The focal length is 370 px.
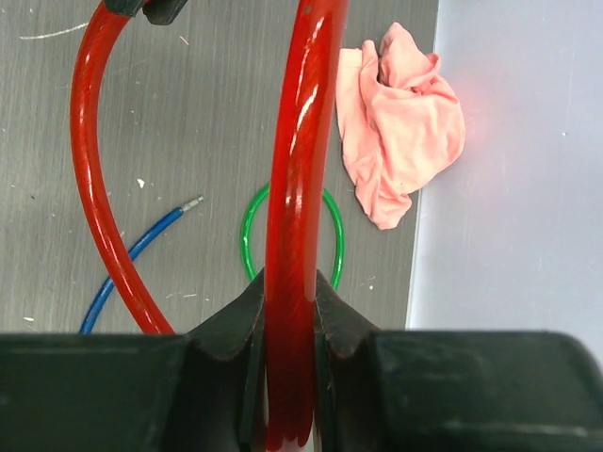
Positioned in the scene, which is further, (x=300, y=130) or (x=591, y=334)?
(x=591, y=334)

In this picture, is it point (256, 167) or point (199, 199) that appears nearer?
point (199, 199)

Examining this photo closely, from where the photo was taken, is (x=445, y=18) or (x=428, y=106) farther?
(x=445, y=18)

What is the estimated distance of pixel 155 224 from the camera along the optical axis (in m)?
0.448

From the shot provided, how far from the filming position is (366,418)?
0.044 meters

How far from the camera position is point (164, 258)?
0.460 metres

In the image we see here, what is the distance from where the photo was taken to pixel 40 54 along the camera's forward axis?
37.9cm

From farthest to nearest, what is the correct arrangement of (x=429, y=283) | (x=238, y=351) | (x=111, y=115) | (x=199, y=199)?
(x=429, y=283) > (x=199, y=199) > (x=111, y=115) > (x=238, y=351)

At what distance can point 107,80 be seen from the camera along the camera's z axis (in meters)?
0.414

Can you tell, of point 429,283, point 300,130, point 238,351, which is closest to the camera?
point 238,351

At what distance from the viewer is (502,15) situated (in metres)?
0.648

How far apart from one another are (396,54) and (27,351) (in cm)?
65.9

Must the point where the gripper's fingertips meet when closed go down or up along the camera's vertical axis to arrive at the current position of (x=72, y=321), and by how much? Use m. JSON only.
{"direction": "down", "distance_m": 0.083}

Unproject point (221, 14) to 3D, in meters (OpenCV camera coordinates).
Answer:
(-0.099, -0.285, 0.485)

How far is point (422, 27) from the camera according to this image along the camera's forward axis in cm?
71.2

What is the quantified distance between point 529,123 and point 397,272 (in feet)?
1.097

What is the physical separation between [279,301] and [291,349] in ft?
0.041

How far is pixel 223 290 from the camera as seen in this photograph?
0.506 metres

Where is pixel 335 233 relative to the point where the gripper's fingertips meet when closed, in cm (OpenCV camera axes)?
(6.7, -1.3, 46.1)

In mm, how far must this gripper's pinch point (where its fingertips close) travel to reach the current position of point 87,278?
354

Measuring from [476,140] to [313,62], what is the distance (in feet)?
2.224

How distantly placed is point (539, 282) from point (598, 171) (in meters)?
0.178

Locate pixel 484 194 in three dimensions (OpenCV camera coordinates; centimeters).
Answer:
(33.2, -6.3, 64.9)

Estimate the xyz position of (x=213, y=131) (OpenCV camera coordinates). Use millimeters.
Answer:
(-109, -130, 487)

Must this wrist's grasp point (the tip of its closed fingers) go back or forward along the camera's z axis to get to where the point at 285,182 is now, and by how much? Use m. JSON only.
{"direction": "back", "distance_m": 0.063}

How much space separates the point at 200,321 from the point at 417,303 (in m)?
0.445

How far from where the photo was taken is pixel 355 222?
2.089 feet
